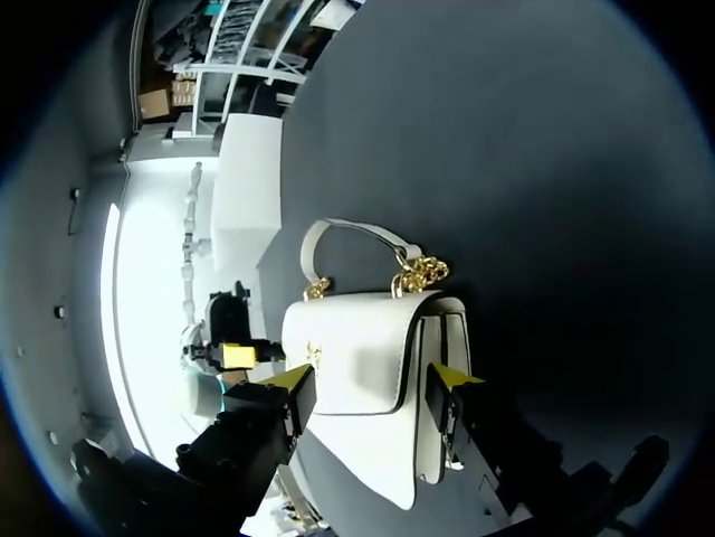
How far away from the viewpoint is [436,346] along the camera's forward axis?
0.113m

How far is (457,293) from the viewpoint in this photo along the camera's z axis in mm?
137

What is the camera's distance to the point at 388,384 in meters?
0.107

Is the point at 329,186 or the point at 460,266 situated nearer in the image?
the point at 460,266

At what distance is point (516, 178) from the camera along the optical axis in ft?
0.329

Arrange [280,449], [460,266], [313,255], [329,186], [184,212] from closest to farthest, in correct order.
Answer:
[280,449] < [460,266] < [329,186] < [313,255] < [184,212]

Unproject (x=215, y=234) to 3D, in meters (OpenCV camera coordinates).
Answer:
(-0.301, -0.085, 0.385)

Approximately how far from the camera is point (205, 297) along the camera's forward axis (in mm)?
1957

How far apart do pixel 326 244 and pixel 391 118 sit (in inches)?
6.28

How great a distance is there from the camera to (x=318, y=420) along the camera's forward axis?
0.587 ft

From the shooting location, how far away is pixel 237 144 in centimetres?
39.9

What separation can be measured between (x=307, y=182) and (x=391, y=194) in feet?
0.635

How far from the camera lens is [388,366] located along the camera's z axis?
10.8cm

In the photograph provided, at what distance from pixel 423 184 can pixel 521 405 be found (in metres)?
0.155

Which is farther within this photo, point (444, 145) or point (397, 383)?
point (444, 145)

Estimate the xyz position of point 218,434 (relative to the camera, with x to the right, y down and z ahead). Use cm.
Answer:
(-4.7, 4.9, 5.0)

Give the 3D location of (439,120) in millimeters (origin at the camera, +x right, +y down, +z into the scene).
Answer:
(49, -111, 135)

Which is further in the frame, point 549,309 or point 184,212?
point 184,212

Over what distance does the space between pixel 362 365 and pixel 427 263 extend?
0.236ft

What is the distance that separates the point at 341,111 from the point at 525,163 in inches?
9.50

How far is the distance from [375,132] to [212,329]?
33.8 centimetres

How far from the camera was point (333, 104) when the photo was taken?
0.856ft

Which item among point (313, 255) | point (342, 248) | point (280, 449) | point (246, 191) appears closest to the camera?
point (280, 449)
